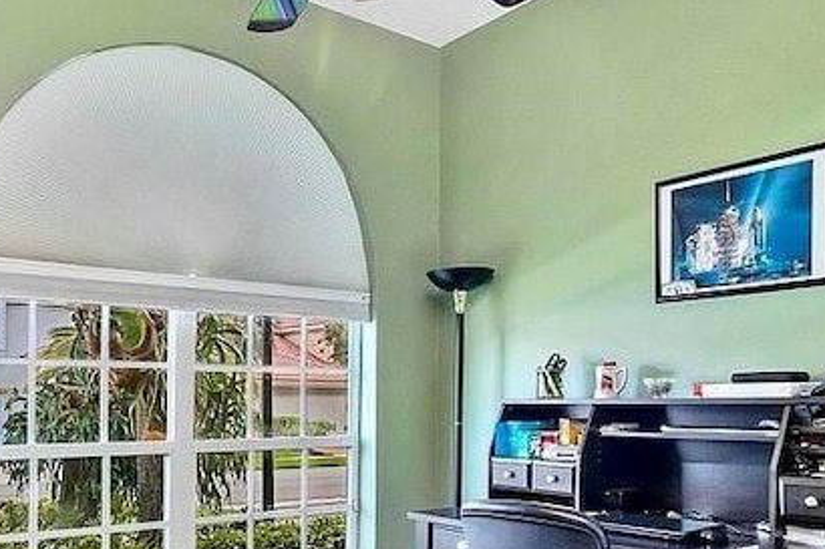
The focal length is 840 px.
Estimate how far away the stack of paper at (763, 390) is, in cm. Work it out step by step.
Endpoints: (697, 390), (811, 390)
True span ≈ 37.3 cm
Span in pixels = 811 - 697 = 114 px
Depth = focal length × true span / span in pixels = 840 × 37.3 / 114 = 274.8 cm
